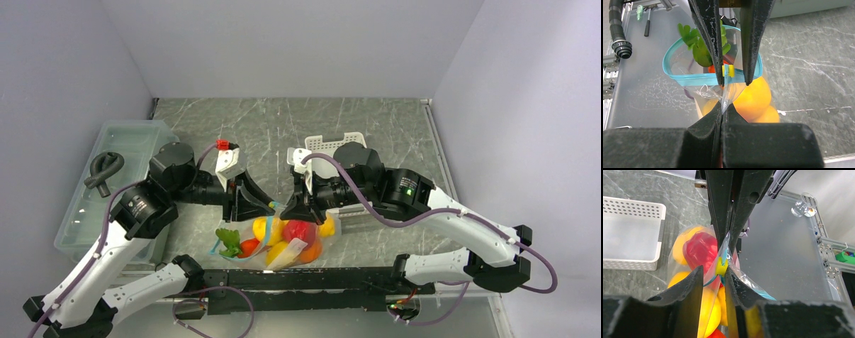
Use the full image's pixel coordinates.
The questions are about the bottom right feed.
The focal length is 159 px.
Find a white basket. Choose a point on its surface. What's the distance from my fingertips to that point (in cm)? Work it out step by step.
Where the fingertips would meet: at (714, 269), depth ≈ 14.9 cm
White basket: at (616, 207), depth ≈ 50.5 cm
Ahead = object depth − fingertip depth = 50.5 − 14.9 = 35.6 cm
Right of the fingertips ≈ -32.8 cm
Down from the fingertips ≈ -15.5 cm
Distance = √(ahead² + right² + down²) = √(35.6² + (-32.8)² + (-15.5)²) = 50.8 cm
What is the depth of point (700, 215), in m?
0.640
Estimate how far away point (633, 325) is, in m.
0.037
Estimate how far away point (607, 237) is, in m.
0.496
